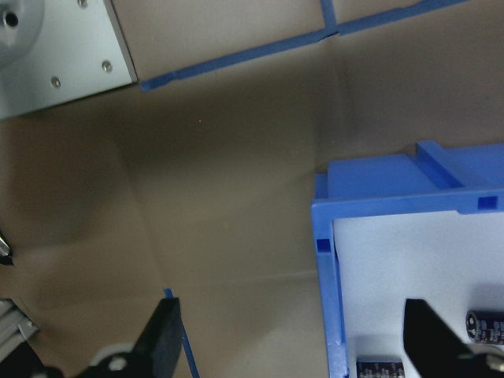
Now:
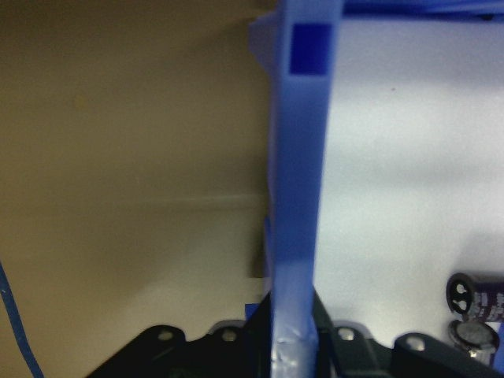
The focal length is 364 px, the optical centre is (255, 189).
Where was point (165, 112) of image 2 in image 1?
[277, 225]
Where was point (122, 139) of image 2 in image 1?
[253, 242]
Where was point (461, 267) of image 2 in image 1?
[494, 306]
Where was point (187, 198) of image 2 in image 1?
[295, 273]
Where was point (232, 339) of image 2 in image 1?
on the gripper
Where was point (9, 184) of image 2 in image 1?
[190, 272]
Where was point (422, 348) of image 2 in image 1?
on the gripper
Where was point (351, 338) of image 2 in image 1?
on the gripper
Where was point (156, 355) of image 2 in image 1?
on the gripper
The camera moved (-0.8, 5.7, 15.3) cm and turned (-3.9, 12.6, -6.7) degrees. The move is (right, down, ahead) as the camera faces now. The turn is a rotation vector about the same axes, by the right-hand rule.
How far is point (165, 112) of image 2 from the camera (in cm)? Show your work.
Match in image 1: (277, 225)
Lens distortion: small
Corrected for the turn = (277, 225) rotated by (3.9, -12.6, 6.7) degrees = (194, 198)
Parallax in y = 198 - 112 = 86 px
Pixels from centre = 198 - 189 = 9 px
Depth = (focal length * move down - pixels from centre * move ahead) / parallax = (364 * 5.7 - 9 * 15.3) / 86 = (2074.8 - 137.7) / 86 = 1937.1 / 86 = 22.5 cm
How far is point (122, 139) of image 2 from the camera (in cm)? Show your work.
Match in image 1: (253, 242)
Lens distortion: small
Corrected for the turn = (253, 242) rotated by (3.9, -12.6, 6.7) degrees = (167, 213)
Parallax in y = 213 - 139 = 74 px
Pixels from centre = 213 - 189 = 24 px
Depth = (focal length * move down - pixels from centre * move ahead) / parallax = (364 * 5.7 - 24 * 15.3) / 74 = (2074.8 - 367.2) / 74 = 1707.6 / 74 = 23.1 cm
